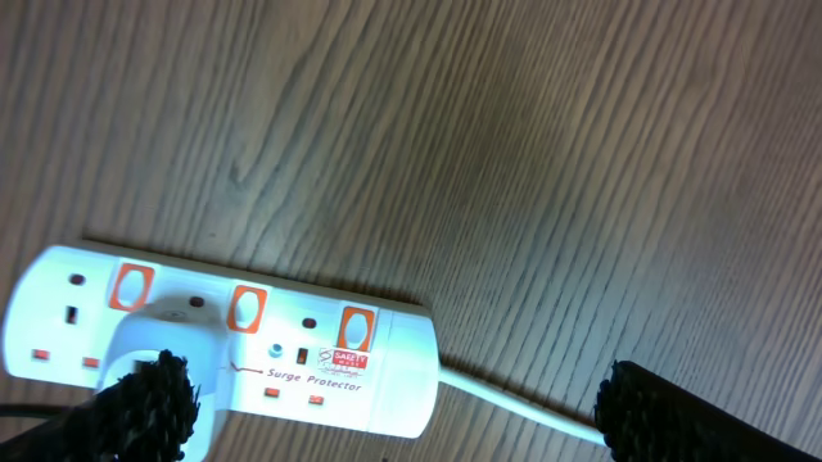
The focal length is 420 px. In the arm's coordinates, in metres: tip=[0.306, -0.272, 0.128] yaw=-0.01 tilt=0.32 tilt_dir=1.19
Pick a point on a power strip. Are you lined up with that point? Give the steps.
Power strip: at (310, 353)
Going straight down, the gripper lands at: (378, 258)
Offset right in the picture: about -0.036 m
Offset up in the picture: about -0.042 m
Picture right, in the arm's axes = (cos(yaw), sin(yaw)) = (cos(-0.01), sin(-0.01)) = (1.000, -0.010)
Picture up, in the arm's axes = (-sin(yaw), cos(yaw)) = (0.010, 1.000)
Move = offset right * picture right + offset up * picture up = -0.036 * (1.000, -0.010) + (-0.042) * (0.010, 1.000) = (-0.036, -0.042) m
New position = tip + move = (0.306, -0.272) + (-0.036, -0.042) = (0.270, -0.314) m
Length of the move = sqrt((-0.036)^2 + (-0.042)^2) = 0.055 m
Lined up (within 0.02 m)? 0.055 >= 0.02, so no
